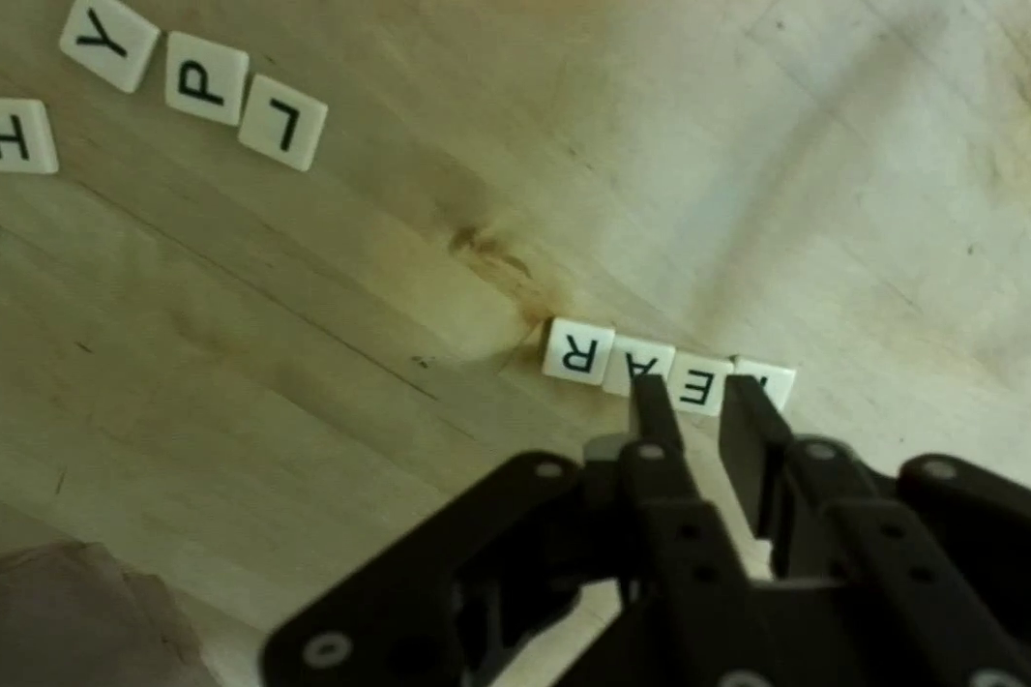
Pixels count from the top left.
For the tile seen at (285, 114), the width is 2 cm.
